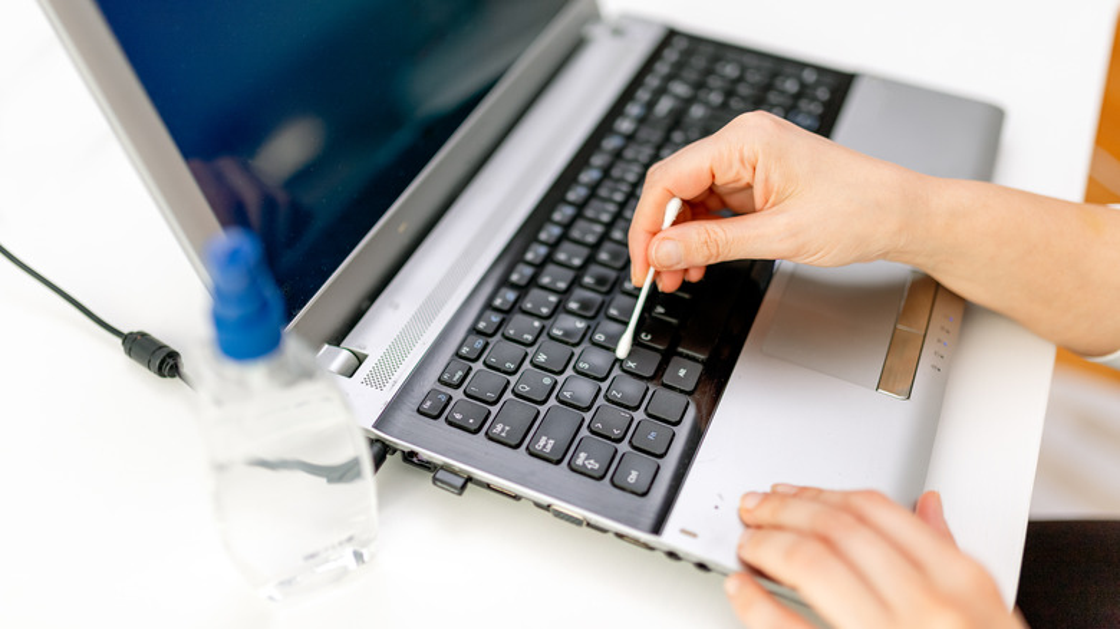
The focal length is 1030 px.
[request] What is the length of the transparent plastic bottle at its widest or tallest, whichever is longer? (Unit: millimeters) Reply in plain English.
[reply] That's around 142 millimeters.
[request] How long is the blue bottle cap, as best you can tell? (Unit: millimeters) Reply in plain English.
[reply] Best guess, 41 millimeters.
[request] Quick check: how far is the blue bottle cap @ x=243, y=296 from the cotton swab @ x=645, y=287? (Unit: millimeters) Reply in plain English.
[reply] About 208 millimeters, straight-line.
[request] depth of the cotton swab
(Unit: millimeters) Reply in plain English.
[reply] Close to 474 millimeters.
